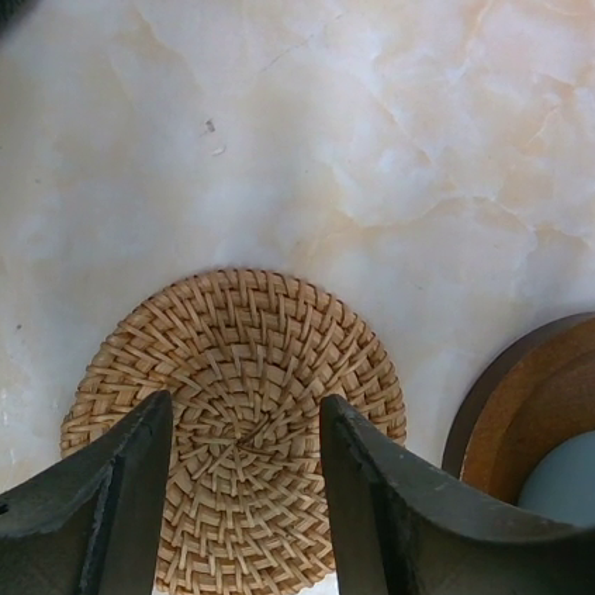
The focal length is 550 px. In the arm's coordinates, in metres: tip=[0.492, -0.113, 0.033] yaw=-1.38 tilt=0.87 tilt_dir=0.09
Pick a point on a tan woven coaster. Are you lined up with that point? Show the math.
Tan woven coaster: pixel (249, 345)
Where the gripper would land if it went straight down: (243, 406)
Error right in the image ~ 0.001 m
Error up in the image ~ 0.017 m
Image right, in the arm's axes = (cos(yaw), sin(yaw)) = (cos(-1.38), sin(-1.38)) = (0.190, -0.982)
Image up, in the arm's axes = (-sin(yaw), cos(yaw)) = (0.982, 0.190)
Move = error right * image right + error up * image up = 0.001 * (0.190, -0.982) + 0.017 * (0.982, 0.190) = (0.017, 0.002) m
Goal = tip + move = (0.492, -0.113) + (0.017, 0.002) = (0.509, -0.111) m
Length of the move = sqrt(0.017**2 + 0.002**2) = 0.017 m
Lined up (within 0.02 m)? 0.017 < 0.02, so yes
